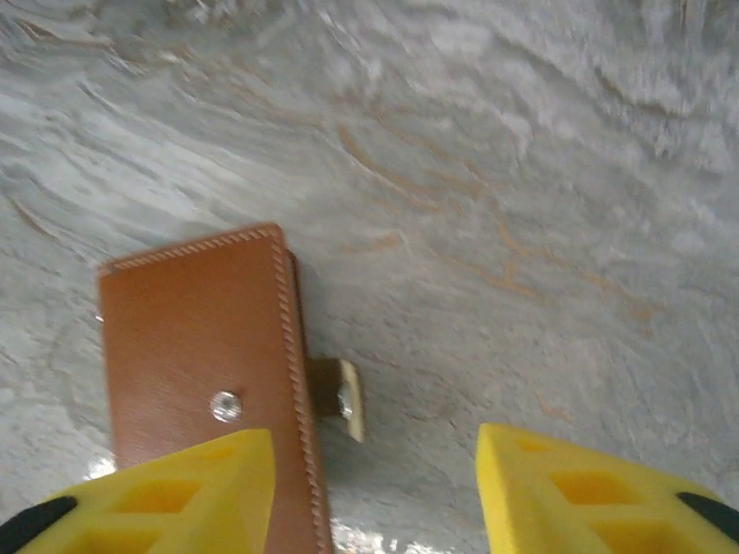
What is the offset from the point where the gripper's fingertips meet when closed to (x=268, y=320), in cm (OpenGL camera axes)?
(-3.1, 2.3, -4.0)

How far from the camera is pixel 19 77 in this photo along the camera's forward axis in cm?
18.7

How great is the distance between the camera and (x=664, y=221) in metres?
0.169

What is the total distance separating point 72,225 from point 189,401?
0.096 meters

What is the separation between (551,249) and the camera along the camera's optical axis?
17.0cm

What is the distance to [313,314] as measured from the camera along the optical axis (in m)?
0.171

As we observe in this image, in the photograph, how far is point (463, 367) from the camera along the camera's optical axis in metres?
0.166

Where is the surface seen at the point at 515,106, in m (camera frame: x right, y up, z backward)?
(0.057, 0.067, -0.177)

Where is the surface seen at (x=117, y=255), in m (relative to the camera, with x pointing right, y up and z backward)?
(-0.100, 0.009, -0.177)

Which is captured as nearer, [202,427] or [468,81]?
[202,427]

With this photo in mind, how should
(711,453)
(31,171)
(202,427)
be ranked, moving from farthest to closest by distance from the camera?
(31,171) > (711,453) > (202,427)

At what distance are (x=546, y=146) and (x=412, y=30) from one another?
72 mm

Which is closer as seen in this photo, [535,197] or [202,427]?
[202,427]

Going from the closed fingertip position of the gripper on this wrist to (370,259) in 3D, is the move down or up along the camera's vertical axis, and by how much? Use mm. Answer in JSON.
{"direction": "up", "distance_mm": 42}

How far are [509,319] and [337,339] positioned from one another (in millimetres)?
64

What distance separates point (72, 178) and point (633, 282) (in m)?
0.224

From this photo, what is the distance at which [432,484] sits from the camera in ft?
0.530

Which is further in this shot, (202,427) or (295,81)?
(295,81)

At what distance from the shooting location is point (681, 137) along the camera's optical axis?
173mm

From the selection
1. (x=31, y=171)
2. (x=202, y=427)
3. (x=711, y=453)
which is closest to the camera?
(x=202, y=427)

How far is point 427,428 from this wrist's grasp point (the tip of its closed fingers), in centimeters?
7.6

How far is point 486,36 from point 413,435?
15.9cm

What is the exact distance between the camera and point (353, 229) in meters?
0.174

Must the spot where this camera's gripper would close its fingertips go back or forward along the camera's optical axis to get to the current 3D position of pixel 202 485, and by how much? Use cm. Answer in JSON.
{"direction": "back", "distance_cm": 2.4}

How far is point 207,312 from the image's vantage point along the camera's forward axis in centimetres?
13.9

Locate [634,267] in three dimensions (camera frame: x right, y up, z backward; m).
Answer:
(0.099, 0.004, -0.168)

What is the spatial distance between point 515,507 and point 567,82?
165 millimetres
